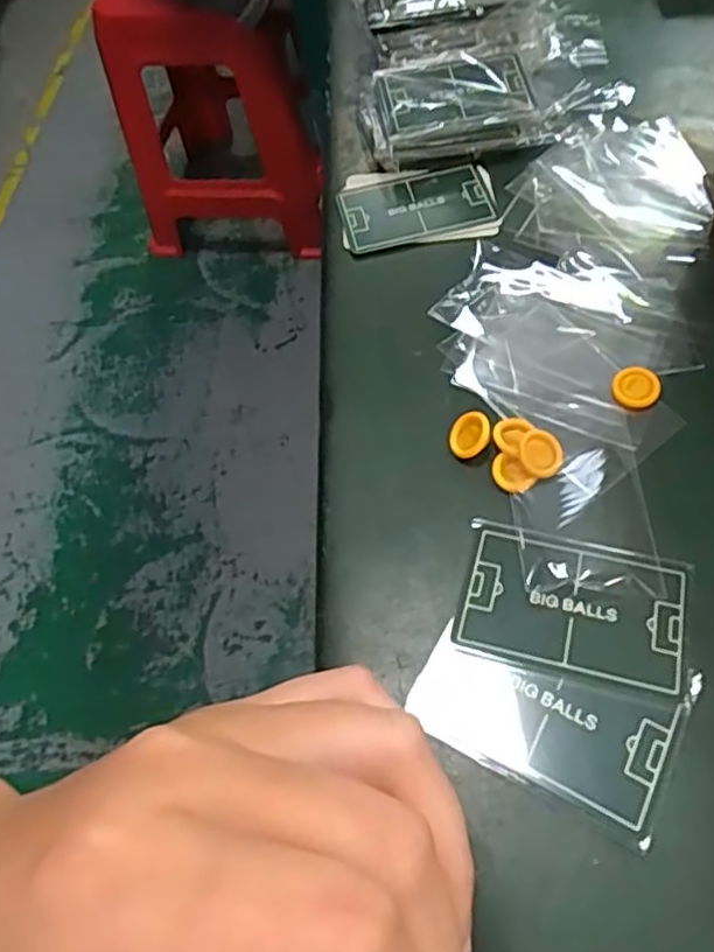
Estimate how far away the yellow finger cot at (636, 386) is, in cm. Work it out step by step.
Edge pixels: (610, 389), (661, 389)
True span ≈ 2.3 cm
Apparent span = 661 - 610 = 51 px
Focal length ≈ 750 px
Depth = focal length * true span / apparent span = 750 * 2.3 / 51 = 33.8 cm
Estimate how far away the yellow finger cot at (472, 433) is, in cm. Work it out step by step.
Edge pixels: (468, 411), (468, 461)
True span ≈ 2.2 cm
Apparent span = 461 - 411 = 50 px
Depth = focal length * true span / apparent span = 750 * 2.2 / 50 = 33.0 cm
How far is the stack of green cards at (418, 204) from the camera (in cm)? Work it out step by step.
Edge pixels: (339, 220), (496, 197)
True span ≈ 8.9 cm
Apparent span = sqrt((496 - 339)^2 + (220 - 197)^2) = 159 px
Depth = focal length * true span / apparent span = 750 * 8.9 / 159 = 42.0 cm
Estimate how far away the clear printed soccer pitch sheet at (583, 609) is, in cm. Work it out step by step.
Edge pixels: (464, 584), (685, 634)
True span ≈ 8.6 cm
Apparent span = sqrt((685 - 464)^2 + (634 - 584)^2) = 227 px
Depth = focal length * true span / apparent span = 750 * 8.6 / 227 = 28.4 cm
